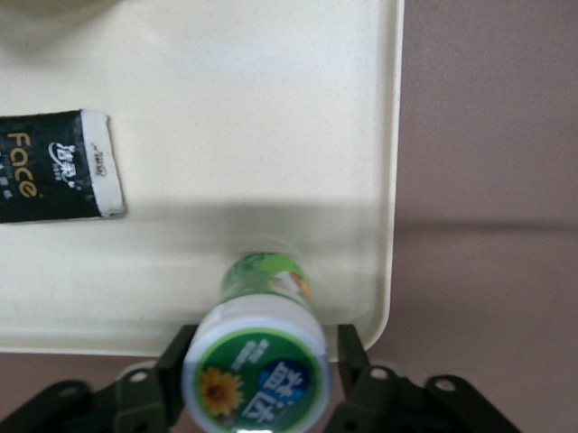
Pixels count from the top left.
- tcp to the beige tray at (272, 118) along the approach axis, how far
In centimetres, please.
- 4.3 cm
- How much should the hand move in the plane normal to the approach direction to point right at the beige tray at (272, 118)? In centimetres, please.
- 0.1 cm to the left / 10.1 cm up
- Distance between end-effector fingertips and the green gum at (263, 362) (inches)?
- 1.4 in
